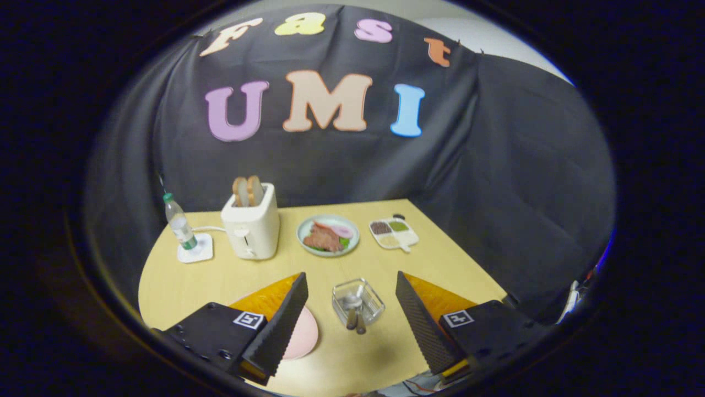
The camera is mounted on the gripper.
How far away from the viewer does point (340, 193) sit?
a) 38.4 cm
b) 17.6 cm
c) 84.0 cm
c
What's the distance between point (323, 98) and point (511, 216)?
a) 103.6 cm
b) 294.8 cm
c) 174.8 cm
a
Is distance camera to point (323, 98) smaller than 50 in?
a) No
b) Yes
b
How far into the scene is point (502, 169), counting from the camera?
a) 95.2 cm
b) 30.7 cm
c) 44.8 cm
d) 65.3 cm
d
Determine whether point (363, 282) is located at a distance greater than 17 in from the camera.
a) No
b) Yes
a
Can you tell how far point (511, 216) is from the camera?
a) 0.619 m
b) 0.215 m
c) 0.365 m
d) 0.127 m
a
